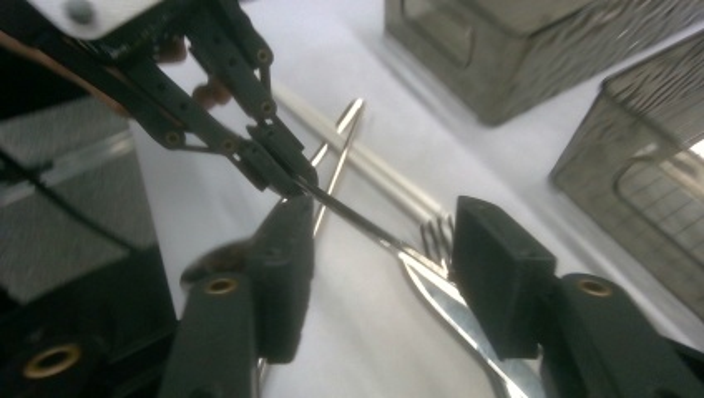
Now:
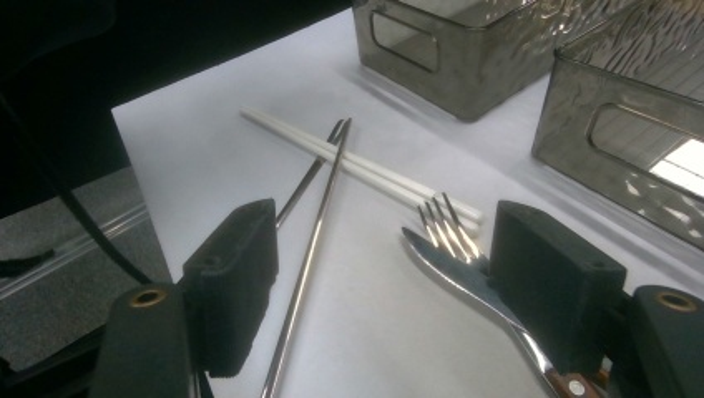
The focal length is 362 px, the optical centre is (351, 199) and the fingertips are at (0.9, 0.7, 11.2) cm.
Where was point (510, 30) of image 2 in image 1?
[556, 37]
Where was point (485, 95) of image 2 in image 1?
[514, 100]
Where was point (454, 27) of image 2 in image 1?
[494, 30]
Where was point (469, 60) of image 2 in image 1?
[503, 66]
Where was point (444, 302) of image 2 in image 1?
[428, 329]
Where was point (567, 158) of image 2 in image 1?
[585, 189]
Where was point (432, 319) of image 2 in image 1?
[415, 345]
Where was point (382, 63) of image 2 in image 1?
[408, 37]
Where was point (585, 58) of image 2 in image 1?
[630, 92]
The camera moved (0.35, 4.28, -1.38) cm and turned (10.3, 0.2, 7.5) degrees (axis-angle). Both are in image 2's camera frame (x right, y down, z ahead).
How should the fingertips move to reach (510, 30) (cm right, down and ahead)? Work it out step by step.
Same point in image 1: (556, 37)
Lens distortion: small
Corrected for the turn = (556, 37) rotated by (-10.3, -0.2, -7.5) degrees = (524, 87)
Parallax in y = 87 - 30 = 57 px
Pixels from centre = 87 - 199 = -112 px
Depth = (focal length · move down - pixels from centre · move ahead) / parallax = (362 · 4.28 - (-112) · (-1.38)) / 57 = (1549.36 - 154.56) / 57 = 1394.8 / 57 = 24.5 cm
Right of the camera = (x - centre x) · depth / focal length = (510 - 351) · 24.5 / 362 = 10.8 cm
Down from the camera = (y - centre y) · depth / focal length = (30 - 199) · 24.5 / 362 = -11.4 cm
Offset = (right, down, depth) - fingertips = (10.8, -11.4, 24.5) - (0.9, 0.7, 11.2) = (9.9, -12.1, 13.3) cm
Between the fingers? no
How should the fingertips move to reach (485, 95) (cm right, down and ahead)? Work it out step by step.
Same point in image 1: (514, 100)
Lens distortion: small
Corrected for the turn = (514, 100) rotated by (-10.3, -0.2, -7.5) degrees = (497, 148)
Parallax in y = 148 - 95 = 53 px
Pixels from centre = 148 - 199 = -51 px
Depth = (focal length · move down - pixels from centre · move ahead) / parallax = (362 · 4.28 - (-51) · (-1.38)) / 53 = (1549.36 - 70.38) / 53 = 1478.98 / 53 = 27.9 cm
Right of the camera = (x - centre x) · depth / focal length = (485 - 351) · 27.9 / 362 = 10.3 cm
Down from the camera = (y - centre y) · depth / focal length = (95 - 199) · 27.9 / 362 = -8.0 cm
Offset = (right, down, depth) - fingertips = (10.3, -8.0, 27.9) - (0.9, 0.7, 11.2) = (9.4, -8.7, 16.7) cm
Between the fingers? no
